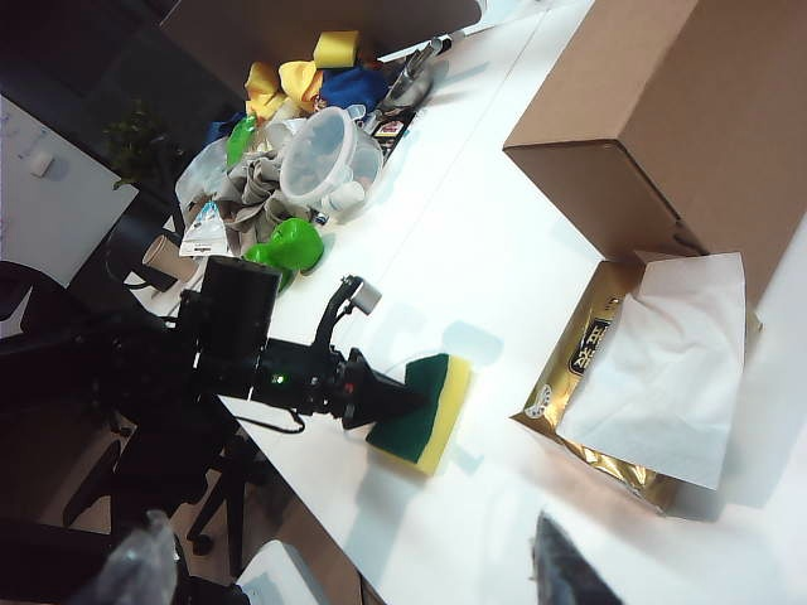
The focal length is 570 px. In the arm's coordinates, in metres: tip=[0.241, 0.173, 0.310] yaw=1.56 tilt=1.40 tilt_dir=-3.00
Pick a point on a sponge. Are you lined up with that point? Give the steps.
Sponge: pixel (426, 409)
Going straight down, the gripper lands: below the picture
Error right in the picture ≈ -0.207 m
Error up in the picture ≈ 0.254 m
Picture right, in the arm's axes = (cos(yaw), sin(yaw)) = (cos(1.56), sin(1.56)) = (0.011, 1.000)
Picture up, in the arm's axes = (-sin(yaw), cos(yaw)) = (-1.000, 0.011)
Move = error right * picture right + error up * picture up = -0.207 * (0.011, 1.000) + 0.254 * (-1.000, 0.011) = (-0.256, -0.204) m
Goal = tip + move = (0.241, 0.173) + (-0.256, -0.204) = (-0.015, -0.031) m
Length of the move = sqrt((-0.256)^2 + (-0.204)^2) = 0.327 m
Lined up (within 0.02 m)? 0.327 >= 0.02, so no
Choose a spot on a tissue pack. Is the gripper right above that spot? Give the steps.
Tissue pack: pixel (644, 377)
Going straight down, the gripper lands: below the picture
Error right in the picture ≈ -0.007 m
Error up in the picture ≈ 0.168 m
Picture right, in the arm's axes = (cos(yaw), sin(yaw)) = (cos(1.56), sin(1.56)) = (0.011, 1.000)
Picture up, in the arm's axes = (-sin(yaw), cos(yaw)) = (-1.000, 0.011)
Move = error right * picture right + error up * picture up = -0.007 * (0.011, 1.000) + 0.168 * (-1.000, 0.011) = (-0.168, -0.005) m
Goal = tip + move = (0.241, 0.173) + (-0.168, -0.005) = (0.073, 0.168) m
Length of the move = sqrt((-0.168)^2 + (-0.005)^2) = 0.168 m
Lined up (within 0.02 m)? 0.168 >= 0.02, so no
